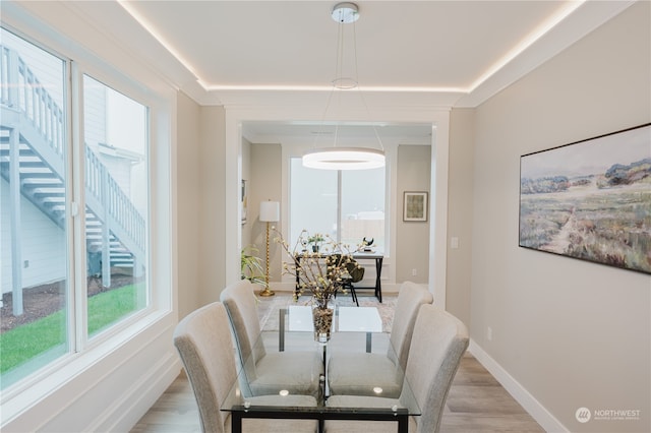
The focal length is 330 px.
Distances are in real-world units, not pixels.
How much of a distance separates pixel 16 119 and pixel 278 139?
4.28 meters

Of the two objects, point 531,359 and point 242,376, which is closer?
point 242,376

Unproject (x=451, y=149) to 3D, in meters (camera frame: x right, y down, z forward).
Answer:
(1.30, -0.69, 3.44)

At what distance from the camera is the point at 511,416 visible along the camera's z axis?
2.37m

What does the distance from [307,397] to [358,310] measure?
163 centimetres

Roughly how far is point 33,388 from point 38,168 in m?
1.06

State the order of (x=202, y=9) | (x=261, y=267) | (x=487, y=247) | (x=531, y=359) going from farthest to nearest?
(x=261, y=267), (x=487, y=247), (x=531, y=359), (x=202, y=9)

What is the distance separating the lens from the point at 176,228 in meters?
2.85

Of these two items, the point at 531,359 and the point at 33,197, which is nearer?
the point at 33,197

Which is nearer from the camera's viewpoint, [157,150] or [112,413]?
[112,413]

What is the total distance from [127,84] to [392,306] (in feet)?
14.0

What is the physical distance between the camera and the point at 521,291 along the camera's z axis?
256 centimetres

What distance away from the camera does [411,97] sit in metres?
3.31

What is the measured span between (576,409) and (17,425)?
2864 millimetres

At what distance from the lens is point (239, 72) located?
9.55 feet

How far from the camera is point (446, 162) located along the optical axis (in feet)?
11.2

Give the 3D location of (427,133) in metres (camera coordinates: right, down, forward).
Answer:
(1.62, -1.31, 5.24)

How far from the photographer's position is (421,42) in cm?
231

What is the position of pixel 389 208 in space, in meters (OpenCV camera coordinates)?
(1.11, -0.13, 5.76)

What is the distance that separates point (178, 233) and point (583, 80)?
3.12 meters

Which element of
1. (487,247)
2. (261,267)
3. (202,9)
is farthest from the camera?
(261,267)

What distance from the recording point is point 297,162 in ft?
19.4

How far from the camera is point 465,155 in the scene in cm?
343
